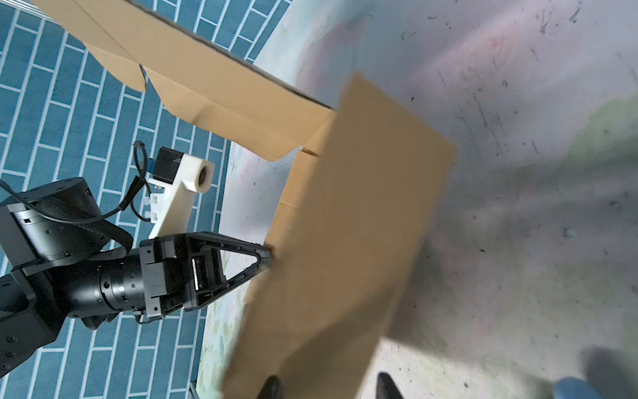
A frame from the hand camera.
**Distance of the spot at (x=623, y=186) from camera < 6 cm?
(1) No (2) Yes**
1

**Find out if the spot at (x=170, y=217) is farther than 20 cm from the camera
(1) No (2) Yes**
2

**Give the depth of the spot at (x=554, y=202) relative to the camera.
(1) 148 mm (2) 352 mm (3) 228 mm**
1

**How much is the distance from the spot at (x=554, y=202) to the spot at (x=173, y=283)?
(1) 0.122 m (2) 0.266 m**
2

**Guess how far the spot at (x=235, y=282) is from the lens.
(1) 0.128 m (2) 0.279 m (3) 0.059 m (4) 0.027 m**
2

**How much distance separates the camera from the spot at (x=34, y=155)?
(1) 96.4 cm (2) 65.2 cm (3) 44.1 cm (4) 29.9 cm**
2

